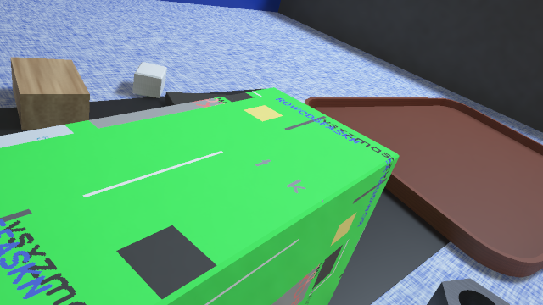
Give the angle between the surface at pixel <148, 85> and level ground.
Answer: 90 degrees
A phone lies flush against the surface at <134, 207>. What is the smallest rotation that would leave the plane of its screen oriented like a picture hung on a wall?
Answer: 90 degrees
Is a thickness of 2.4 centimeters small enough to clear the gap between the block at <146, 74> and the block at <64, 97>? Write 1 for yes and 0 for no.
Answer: 1
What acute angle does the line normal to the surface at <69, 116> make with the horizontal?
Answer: 0 degrees
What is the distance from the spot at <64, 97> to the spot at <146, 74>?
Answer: 9.3 centimeters
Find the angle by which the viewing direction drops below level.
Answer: 28 degrees
